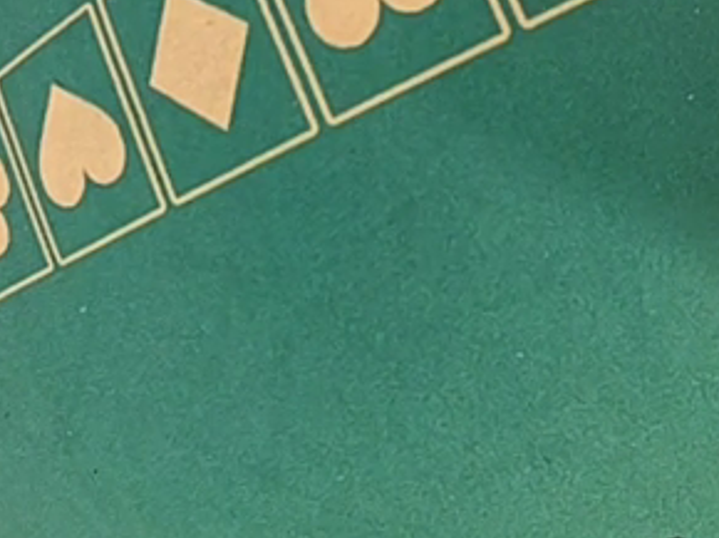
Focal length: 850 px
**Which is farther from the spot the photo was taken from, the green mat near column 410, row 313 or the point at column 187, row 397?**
the point at column 187, row 397

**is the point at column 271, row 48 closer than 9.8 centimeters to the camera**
no

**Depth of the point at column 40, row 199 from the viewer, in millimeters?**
213 millimeters

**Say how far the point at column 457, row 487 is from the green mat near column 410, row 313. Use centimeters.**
4.0 centimeters

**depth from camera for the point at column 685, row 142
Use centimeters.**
14.2 centimeters

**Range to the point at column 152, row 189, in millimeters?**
196 millimeters

